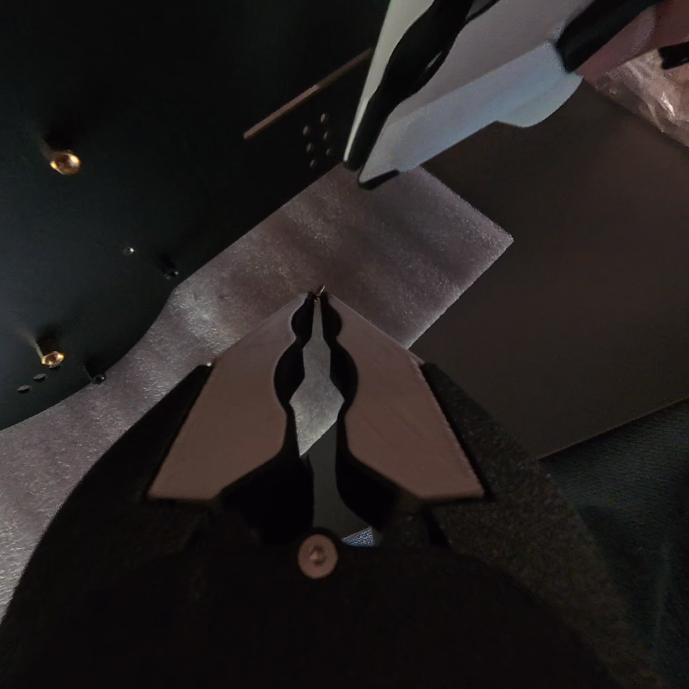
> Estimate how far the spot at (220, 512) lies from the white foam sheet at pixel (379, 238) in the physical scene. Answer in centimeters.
approximately 13.2 centimeters
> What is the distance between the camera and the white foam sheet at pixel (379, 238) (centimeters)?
approximately 16.1 centimeters
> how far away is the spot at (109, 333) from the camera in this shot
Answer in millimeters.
approximately 138 millimeters
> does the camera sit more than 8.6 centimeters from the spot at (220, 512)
no
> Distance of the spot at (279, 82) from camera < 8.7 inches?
yes
